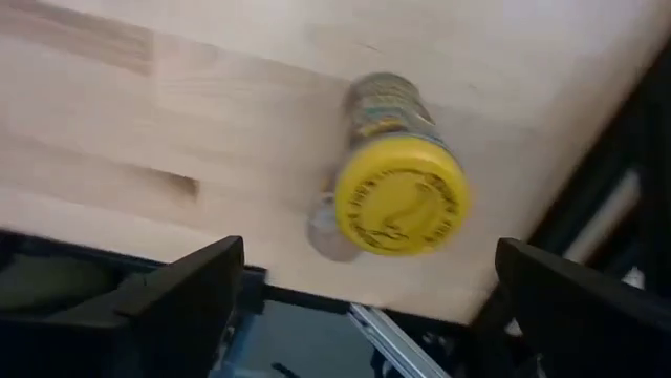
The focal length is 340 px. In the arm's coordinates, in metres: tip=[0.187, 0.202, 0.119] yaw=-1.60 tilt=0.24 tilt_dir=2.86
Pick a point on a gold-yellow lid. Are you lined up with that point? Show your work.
Gold-yellow lid: pixel (396, 200)
Where the gripper would land: (369, 217)
Error right in the picture ~ 0.009 m
Error up in the picture ~ 0.007 m
Picture right, in the arm's axes = (cos(yaw), sin(yaw)) = (cos(-1.60), sin(-1.60)) = (-0.029, -1.000)
Picture up, in the arm's axes = (-sin(yaw), cos(yaw)) = (1.000, -0.029)
Move = error right * picture right + error up * picture up = 0.009 * (-0.029, -1.000) + 0.007 * (1.000, -0.029) = (0.007, -0.009) m
Goal = tip + move = (0.187, 0.202) + (0.007, -0.009) = (0.194, 0.193) m
Length of the move = sqrt(0.007**2 + (-0.009)**2) = 0.011 m
Lined up (within 0.02 m)? 0.011 < 0.02, so yes
